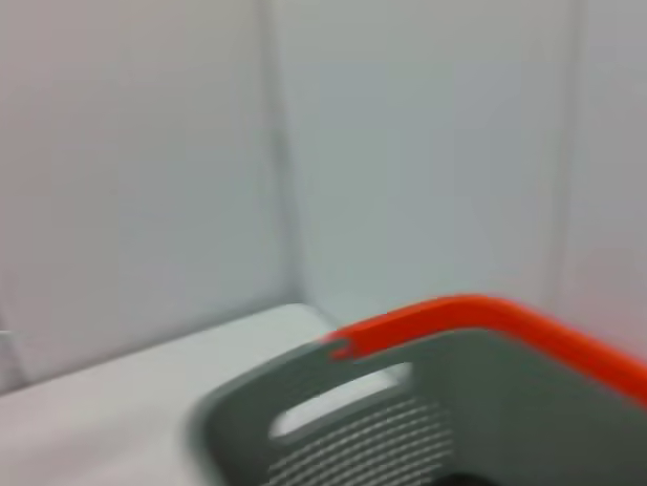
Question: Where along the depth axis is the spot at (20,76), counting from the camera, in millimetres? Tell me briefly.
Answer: Approximately 589mm.

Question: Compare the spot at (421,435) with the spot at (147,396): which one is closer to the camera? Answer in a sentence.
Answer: The spot at (421,435) is closer to the camera.

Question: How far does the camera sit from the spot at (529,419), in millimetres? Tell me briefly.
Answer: Approximately 453mm.

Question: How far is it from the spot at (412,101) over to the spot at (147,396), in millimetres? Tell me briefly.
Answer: Roughly 404mm in a straight line.

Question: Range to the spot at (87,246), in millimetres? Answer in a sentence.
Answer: The depth is 679mm.

